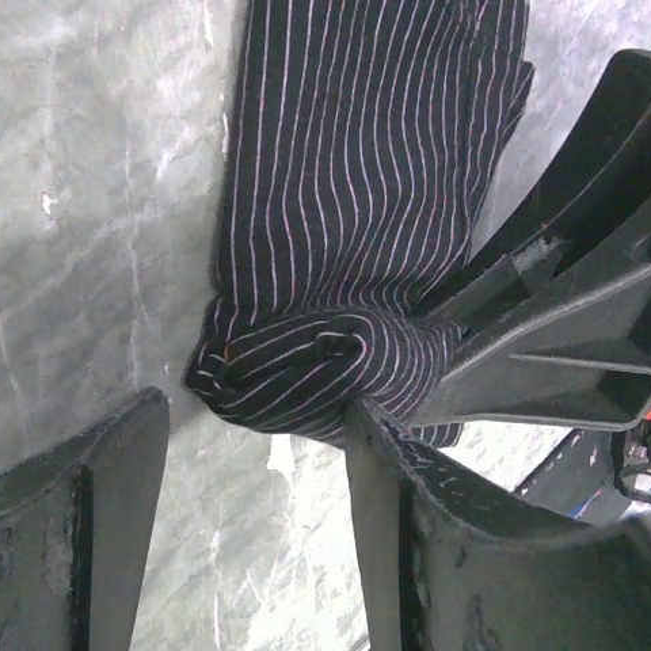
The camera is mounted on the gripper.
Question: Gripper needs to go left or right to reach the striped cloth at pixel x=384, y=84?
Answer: right

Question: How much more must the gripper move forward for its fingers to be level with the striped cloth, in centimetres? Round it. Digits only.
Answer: 8

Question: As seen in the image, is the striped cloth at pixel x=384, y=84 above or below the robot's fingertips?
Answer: above

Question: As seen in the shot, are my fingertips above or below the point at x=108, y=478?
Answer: above

